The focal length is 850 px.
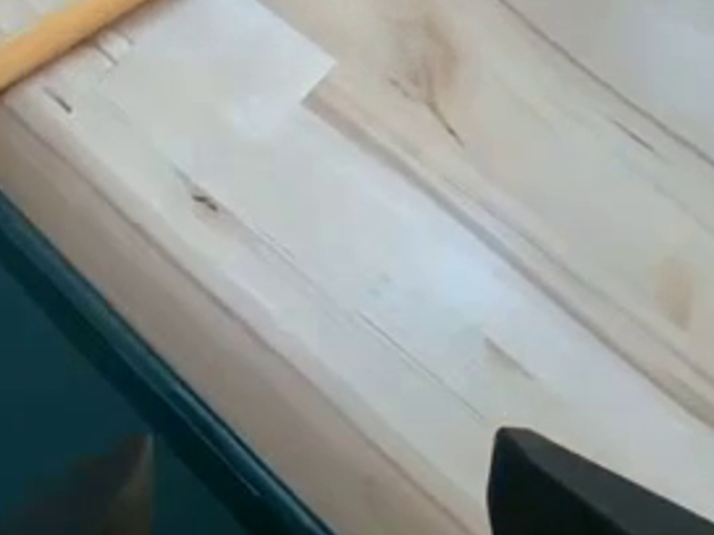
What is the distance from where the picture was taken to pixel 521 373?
11.69 inches

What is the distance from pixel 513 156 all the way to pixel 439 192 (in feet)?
0.095

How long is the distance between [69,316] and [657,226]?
210 mm

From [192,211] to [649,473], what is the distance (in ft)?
0.598

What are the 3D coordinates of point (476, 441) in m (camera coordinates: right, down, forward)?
(0.039, 0.059, 0.292)

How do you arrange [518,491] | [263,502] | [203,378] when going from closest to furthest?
[518,491] < [263,502] < [203,378]

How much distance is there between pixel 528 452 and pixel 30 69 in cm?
29.8

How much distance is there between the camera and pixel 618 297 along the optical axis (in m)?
0.302

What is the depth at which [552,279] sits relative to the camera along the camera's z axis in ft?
1.001

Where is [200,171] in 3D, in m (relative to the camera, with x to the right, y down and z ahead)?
(-0.060, -0.036, 0.324)

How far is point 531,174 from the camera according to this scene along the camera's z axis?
12.42 inches

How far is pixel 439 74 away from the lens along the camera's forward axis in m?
0.328

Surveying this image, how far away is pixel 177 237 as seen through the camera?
317 millimetres

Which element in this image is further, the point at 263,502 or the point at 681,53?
the point at 681,53

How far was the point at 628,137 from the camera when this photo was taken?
317 mm

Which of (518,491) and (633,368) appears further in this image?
(633,368)

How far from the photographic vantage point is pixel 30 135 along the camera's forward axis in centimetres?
33.3

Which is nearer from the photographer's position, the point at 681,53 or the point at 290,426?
the point at 290,426

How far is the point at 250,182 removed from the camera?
321 millimetres

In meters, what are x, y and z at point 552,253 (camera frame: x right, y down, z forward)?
(0.066, -0.004, 0.307)

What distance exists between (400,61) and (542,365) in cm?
12.4

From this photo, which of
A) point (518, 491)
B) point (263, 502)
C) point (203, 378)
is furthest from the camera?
point (203, 378)

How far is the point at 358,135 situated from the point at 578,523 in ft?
0.825
